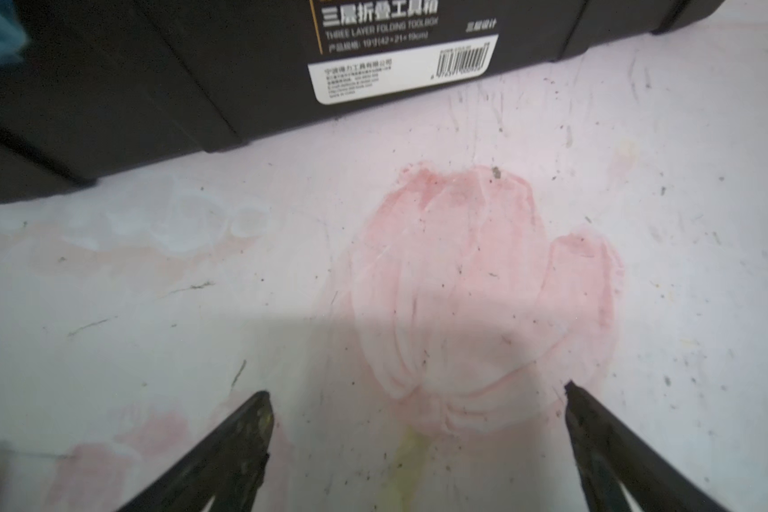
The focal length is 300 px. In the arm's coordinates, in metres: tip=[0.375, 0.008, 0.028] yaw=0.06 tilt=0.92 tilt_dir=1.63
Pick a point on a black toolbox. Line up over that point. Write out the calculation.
Black toolbox: pixel (183, 45)
Where the gripper would land: (420, 406)
Gap right in the picture ≈ -0.078 m
Gap up in the picture ≈ 0.100 m
Picture right, in the arm's axes = (cos(yaw), sin(yaw)) = (cos(0.06), sin(0.06)) = (0.998, 0.060)
Picture up, in the arm's axes = (-sin(yaw), cos(yaw)) = (-0.060, 0.998)
Move = gap right · picture right + gap up · picture up = -0.078 · (0.998, 0.060) + 0.100 · (-0.060, 0.998) = (-0.084, 0.095) m
Target = tip + move = (0.375, 0.008) + (-0.084, 0.095) = (0.291, 0.103) m
Distance to move = √((-0.084)² + 0.095²) = 0.127 m
Lined up already (within 0.02 m)? 0.127 ≥ 0.02, so no
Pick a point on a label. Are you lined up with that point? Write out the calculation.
Label: pixel (406, 64)
Where the gripper would land: (420, 406)
Gap right in the picture ≈ -0.006 m
Gap up in the picture ≈ 0.124 m
Picture right, in the arm's axes = (cos(yaw), sin(yaw)) = (cos(0.06), sin(0.06)) = (0.998, 0.060)
Picture up, in the arm's axes = (-sin(yaw), cos(yaw)) = (-0.060, 0.998)
Move = gap right · picture right + gap up · picture up = -0.006 · (0.998, 0.060) + 0.124 · (-0.060, 0.998) = (-0.013, 0.123) m
Target = tip + move = (0.375, 0.008) + (-0.013, 0.123) = (0.362, 0.131) m
Distance to move = √((-0.013)² + 0.123²) = 0.124 m
Lined up (within 0.02 m)? 0.124 ≥ 0.02, so no
